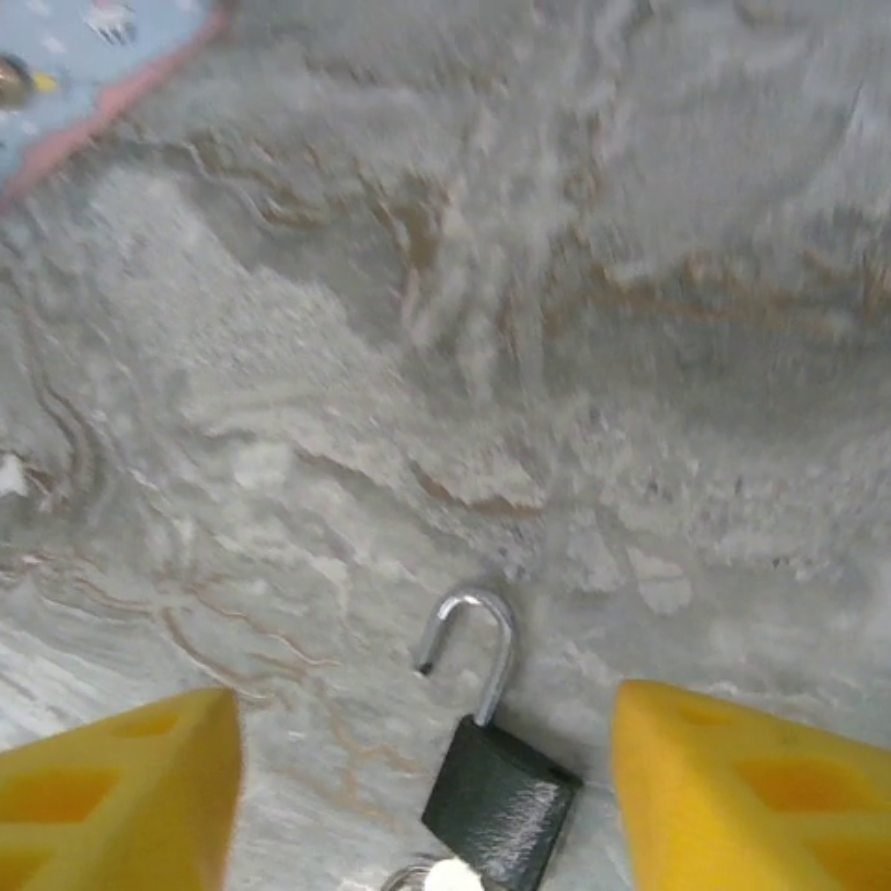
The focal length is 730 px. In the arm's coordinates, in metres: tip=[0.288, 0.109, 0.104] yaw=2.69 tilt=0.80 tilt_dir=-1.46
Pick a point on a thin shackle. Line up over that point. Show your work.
Thin shackle: at (468, 594)
Going straight down, the gripper lands at: (613, 664)
Gap right in the image ≈ -0.035 m
Gap up in the image ≈ 0.017 m
Image right, in the arm's axes = (cos(yaw), sin(yaw)) = (cos(2.69), sin(2.69)) = (-0.900, 0.436)
Image up, in the arm's axes = (-sin(yaw), cos(yaw)) = (-0.436, -0.900)
Move = gap right × image right + gap up × image up = -0.035 × (-0.900, 0.436) + 0.017 × (-0.436, -0.900) = (0.024, -0.031) m
Goal = tip + move = (0.288, 0.109) + (0.024, -0.031) = (0.312, 0.078) m
Distance to move = √(0.024² + (-0.031)²) = 0.039 m
Lined up before the move (within 0.02 m)? 0.039 ≥ 0.02, so no
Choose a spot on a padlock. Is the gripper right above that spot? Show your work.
Padlock: at (498, 806)
Going straight down, the gripper lands at: (613, 664)
Gap right in the image ≈ -0.025 m
Gap up in the image ≈ -0.031 m
Image right, in the arm's axes = (cos(yaw), sin(yaw)) = (cos(2.69), sin(2.69)) = (-0.900, 0.436)
Image up, in the arm's axes = (-sin(yaw), cos(yaw)) = (-0.436, -0.900)
Move = gap right × image right + gap up × image up = -0.025 × (-0.900, 0.436) + (-0.031) × (-0.436, -0.900) = (0.036, 0.017) m
Goal = tip + move = (0.288, 0.109) + (0.036, 0.017) = (0.324, 0.126) m
Distance to move = √(0.036² + 0.017²) = 0.040 m
Lined up (within 0.02 m)? 0.040 ≥ 0.02, so no
